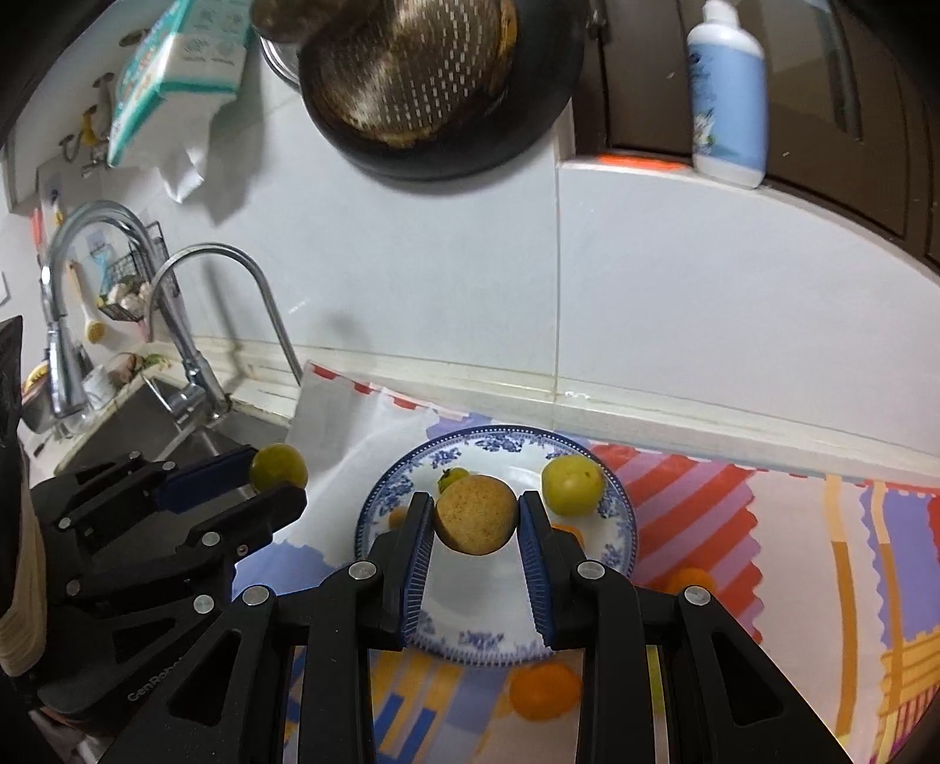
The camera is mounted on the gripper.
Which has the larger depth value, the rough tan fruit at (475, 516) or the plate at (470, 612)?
From the camera's viewpoint, the farther of the rough tan fruit at (475, 516) and the plate at (470, 612) is the plate.

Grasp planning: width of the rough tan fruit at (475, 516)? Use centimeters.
A grasp on the rough tan fruit at (475, 516) requires a jaw opening of about 2.6 centimeters.

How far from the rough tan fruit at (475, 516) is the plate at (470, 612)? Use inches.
The rough tan fruit at (475, 516) lies at a distance from the plate at (470, 612) of about 6.3 inches.

